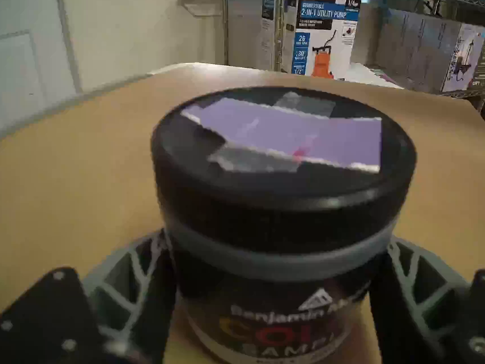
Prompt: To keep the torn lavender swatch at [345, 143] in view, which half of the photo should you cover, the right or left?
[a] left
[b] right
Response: [a] left

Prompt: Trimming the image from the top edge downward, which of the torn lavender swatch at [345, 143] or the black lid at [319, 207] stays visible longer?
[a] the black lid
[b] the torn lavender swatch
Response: [a] the black lid

